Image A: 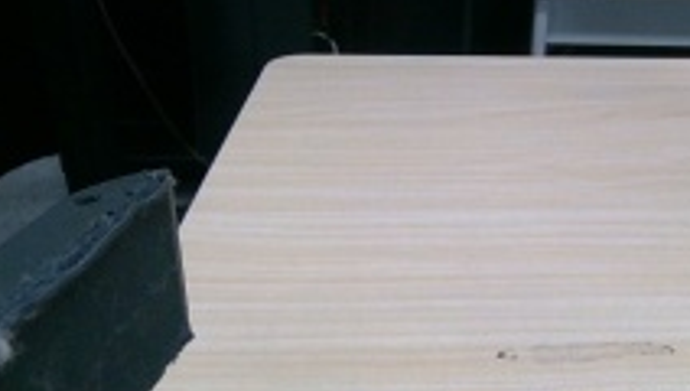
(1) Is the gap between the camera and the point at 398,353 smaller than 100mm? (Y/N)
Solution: N.
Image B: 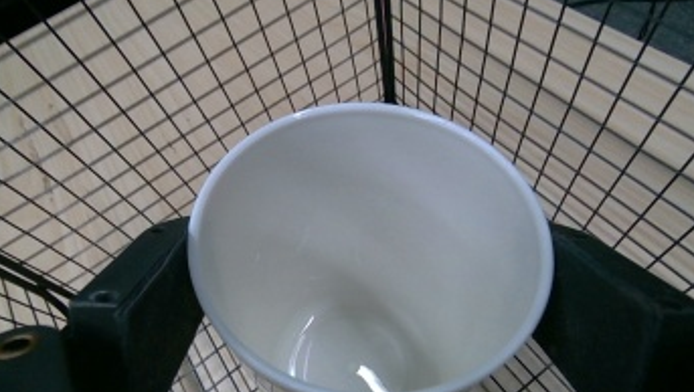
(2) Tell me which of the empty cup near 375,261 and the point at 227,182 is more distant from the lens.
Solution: The empty cup near 375,261.
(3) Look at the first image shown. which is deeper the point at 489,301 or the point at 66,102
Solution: The point at 66,102.
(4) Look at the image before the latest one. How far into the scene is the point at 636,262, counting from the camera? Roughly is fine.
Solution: 261mm.
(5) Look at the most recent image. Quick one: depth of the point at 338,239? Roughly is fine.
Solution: 124mm.
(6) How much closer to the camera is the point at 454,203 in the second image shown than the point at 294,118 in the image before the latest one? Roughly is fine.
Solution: 302mm.
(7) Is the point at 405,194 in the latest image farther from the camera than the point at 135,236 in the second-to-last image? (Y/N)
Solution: Y.
